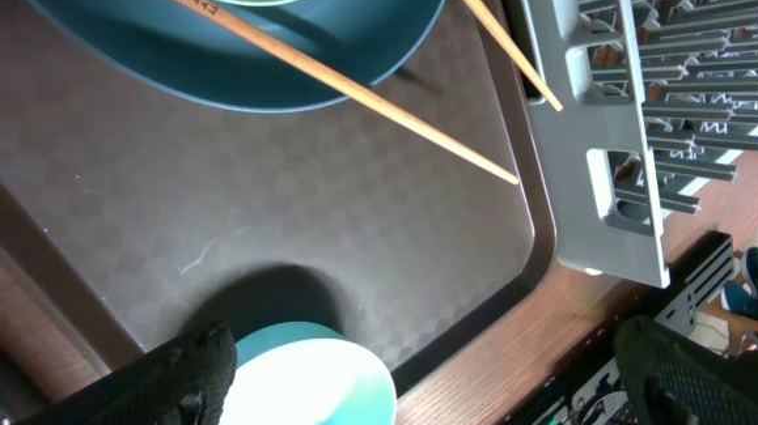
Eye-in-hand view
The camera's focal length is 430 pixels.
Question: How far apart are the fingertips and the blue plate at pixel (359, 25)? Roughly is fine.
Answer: 19cm

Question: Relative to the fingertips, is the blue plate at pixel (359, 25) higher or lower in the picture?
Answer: higher

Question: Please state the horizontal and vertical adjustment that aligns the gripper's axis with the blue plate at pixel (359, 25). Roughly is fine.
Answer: left 3cm, up 5cm

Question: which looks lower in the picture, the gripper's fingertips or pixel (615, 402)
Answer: pixel (615, 402)

